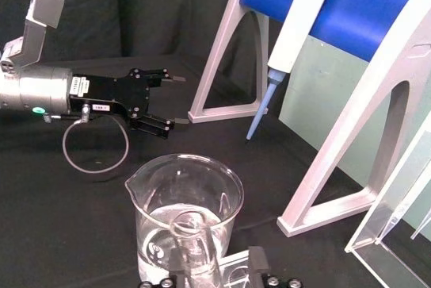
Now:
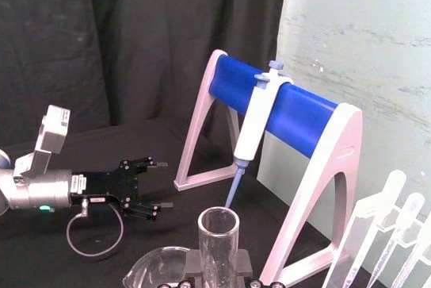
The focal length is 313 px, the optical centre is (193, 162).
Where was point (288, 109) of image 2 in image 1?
[346, 2]
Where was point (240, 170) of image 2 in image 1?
[272, 86]
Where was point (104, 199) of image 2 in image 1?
[109, 108]
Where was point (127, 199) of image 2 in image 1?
[136, 109]
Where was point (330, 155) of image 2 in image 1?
[402, 50]
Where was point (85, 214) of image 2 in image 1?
[85, 121]
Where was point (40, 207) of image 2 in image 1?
[33, 109]
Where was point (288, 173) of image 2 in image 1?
[309, 129]
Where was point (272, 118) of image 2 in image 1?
[322, 18]
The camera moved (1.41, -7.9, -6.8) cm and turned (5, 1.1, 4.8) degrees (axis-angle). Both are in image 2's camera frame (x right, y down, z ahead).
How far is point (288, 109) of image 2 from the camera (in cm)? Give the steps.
In image 1: (346, 2)
Lens distortion: small
With the camera's turn undone = (346, 2) rotated by (-5, -1.1, -4.8) degrees = (321, 25)
Parallax in y = 25 - 109 = -84 px
Pixels from centre = 25 - 162 = -137 px
Depth = (focal length * move down - pixels from centre * move ahead) / parallax = (313 * (-7.9) - (-137) * (-6.8)) / (-84) = (-2472.7 - 931.6) / (-84) = -3404.3 / (-84) = 40.5 cm
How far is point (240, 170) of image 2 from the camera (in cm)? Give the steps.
In image 1: (272, 86)
Lens distortion: small
With the camera's turn undone = (272, 86) rotated by (-5, -1.1, -4.8) degrees = (259, 109)
Parallax in y = 109 - 170 = -61 px
Pixels from centre = 109 - 162 = -53 px
Depth = (focal length * move down - pixels from centre * move ahead) / parallax = (313 * (-7.9) - (-53) * (-6.8)) / (-61) = (-2472.7 - 360.4) / (-61) = -2833.1 / (-61) = 46.4 cm
